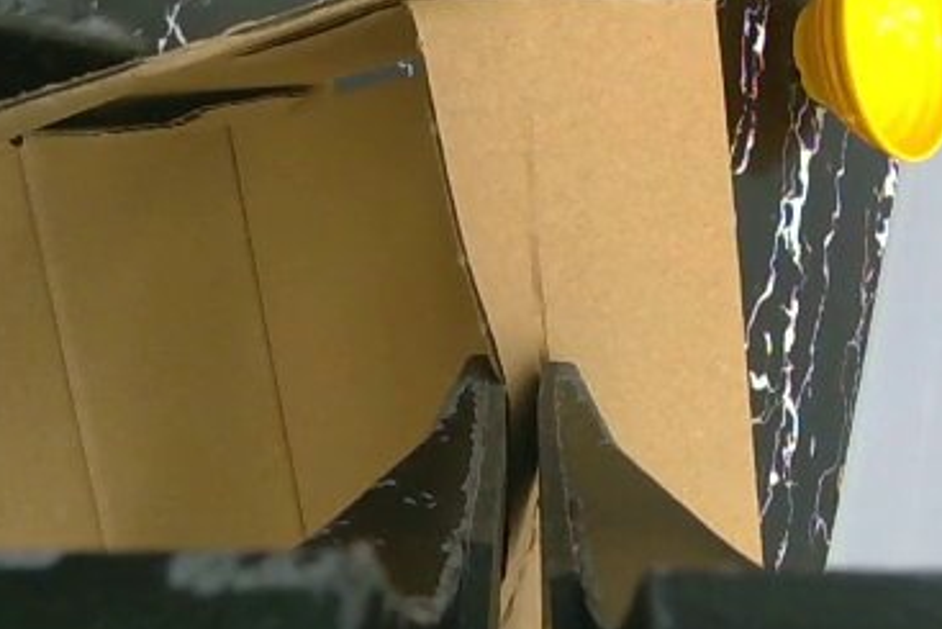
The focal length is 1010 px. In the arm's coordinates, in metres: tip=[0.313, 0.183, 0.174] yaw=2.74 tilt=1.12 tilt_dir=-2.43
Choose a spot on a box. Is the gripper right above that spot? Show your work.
Box: at (155, 304)
Spot straight below the gripper: (107, 360)
Offset right in the picture ≈ 0.013 m
Offset up in the picture ≈ 0.015 m
Picture right, in the arm's axes = (cos(yaw), sin(yaw)) = (cos(2.74), sin(2.74)) = (-0.920, 0.391)
Picture up, in the arm's axes = (-sin(yaw), cos(yaw)) = (-0.391, -0.920)
Move = offset right * picture right + offset up * picture up = 0.013 * (-0.920, 0.391) + 0.015 * (-0.391, -0.920) = (-0.018, -0.009) m
Goal = tip + move = (0.313, 0.183) + (-0.018, -0.009) = (0.295, 0.174) m
Distance to move = sqrt((-0.018)^2 + (-0.009)^2) = 0.02012 m
Lined up (within 0.02 m)? 0.02012 >= 0.02, so no
